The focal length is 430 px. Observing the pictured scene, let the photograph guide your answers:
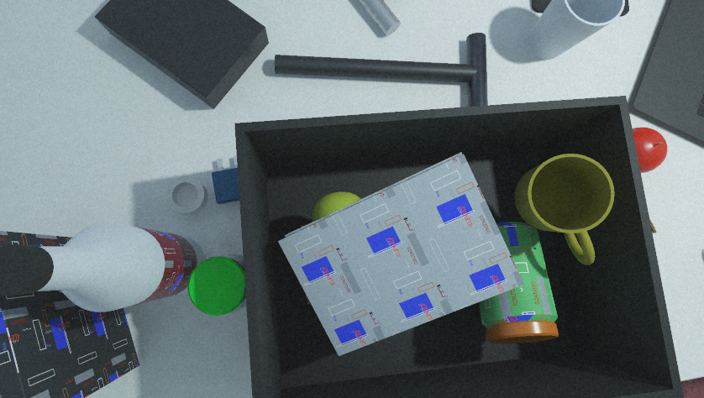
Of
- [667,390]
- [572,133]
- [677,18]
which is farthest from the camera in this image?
[677,18]

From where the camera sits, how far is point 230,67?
55.1 centimetres

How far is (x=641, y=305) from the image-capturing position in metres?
0.44

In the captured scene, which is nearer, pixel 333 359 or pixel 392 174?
pixel 333 359

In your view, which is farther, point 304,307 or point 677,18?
point 677,18

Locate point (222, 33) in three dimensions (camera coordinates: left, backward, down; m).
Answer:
(0.167, -0.556, -0.214)

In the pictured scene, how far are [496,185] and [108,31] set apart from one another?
56.5 centimetres

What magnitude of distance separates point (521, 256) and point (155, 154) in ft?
1.54

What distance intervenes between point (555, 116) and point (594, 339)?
27.6 centimetres

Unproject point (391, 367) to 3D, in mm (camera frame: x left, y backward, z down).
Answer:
(-51, -554, 216)

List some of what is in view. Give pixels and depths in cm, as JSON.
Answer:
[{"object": "charger", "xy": [226, 183], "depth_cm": 55.9}, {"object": "book", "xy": [401, 256], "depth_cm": 42.8}, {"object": "jar", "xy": [526, 301], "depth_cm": 44.6}, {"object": "box", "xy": [188, 39], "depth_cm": 55.2}]

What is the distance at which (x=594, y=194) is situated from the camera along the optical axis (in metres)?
0.45

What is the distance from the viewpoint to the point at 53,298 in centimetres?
41.2

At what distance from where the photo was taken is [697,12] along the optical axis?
65.1cm

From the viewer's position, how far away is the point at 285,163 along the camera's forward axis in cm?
56.1

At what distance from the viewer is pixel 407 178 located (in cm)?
43.4

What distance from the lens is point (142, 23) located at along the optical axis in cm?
55.0

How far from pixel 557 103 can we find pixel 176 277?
0.43 metres
